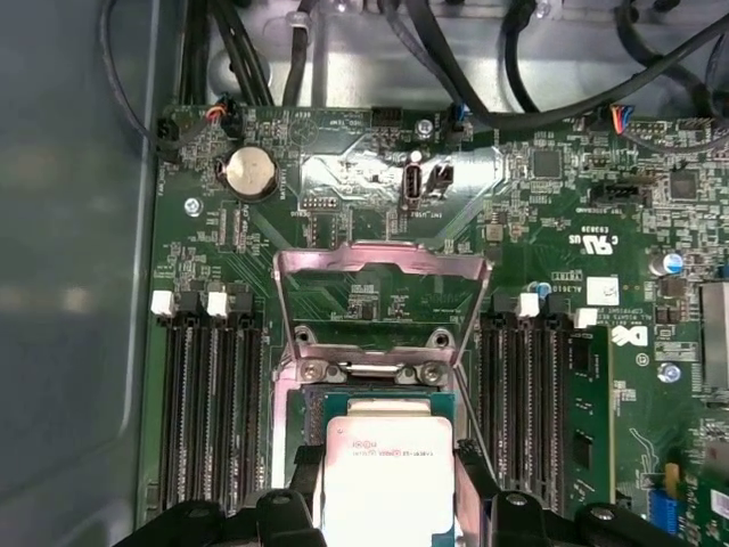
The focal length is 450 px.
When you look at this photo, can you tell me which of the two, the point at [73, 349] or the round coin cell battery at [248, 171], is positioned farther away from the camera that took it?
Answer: The round coin cell battery at [248, 171] is the farther one.
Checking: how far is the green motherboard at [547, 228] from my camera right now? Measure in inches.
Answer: I'd say 7.3 inches.
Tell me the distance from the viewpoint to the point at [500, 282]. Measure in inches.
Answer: It's about 7.2 inches away.
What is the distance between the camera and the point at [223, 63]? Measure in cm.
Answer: Roughly 20.6 centimeters.
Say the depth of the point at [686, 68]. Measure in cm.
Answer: 18.5 centimeters.
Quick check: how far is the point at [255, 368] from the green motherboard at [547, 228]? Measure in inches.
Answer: Somewhere around 5.2 inches.
